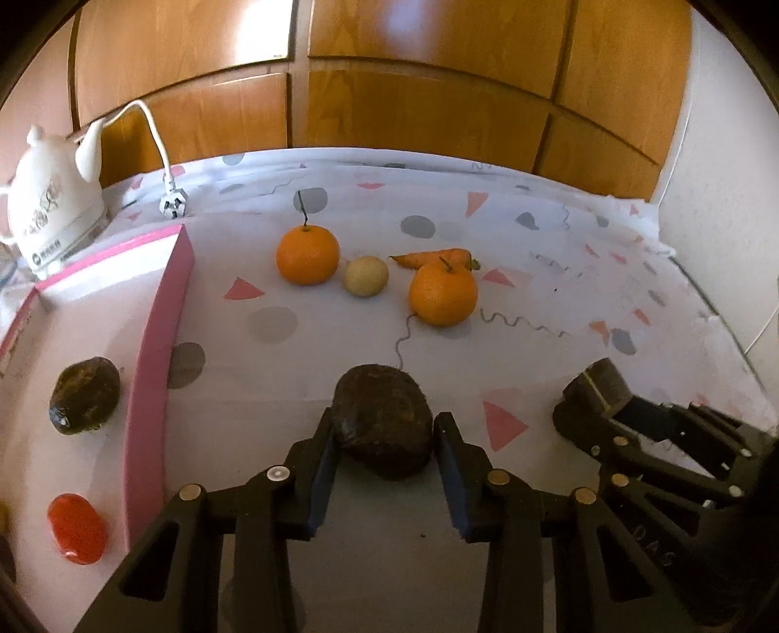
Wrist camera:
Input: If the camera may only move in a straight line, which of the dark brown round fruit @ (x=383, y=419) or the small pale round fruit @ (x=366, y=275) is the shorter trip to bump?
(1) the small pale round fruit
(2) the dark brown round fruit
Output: 2
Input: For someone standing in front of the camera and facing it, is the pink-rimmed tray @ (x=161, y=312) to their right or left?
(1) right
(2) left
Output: 1
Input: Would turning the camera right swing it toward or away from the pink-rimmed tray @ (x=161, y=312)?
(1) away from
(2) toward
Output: 1
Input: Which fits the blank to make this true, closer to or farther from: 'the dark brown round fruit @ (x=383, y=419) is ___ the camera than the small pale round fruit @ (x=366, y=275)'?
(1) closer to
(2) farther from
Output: 1
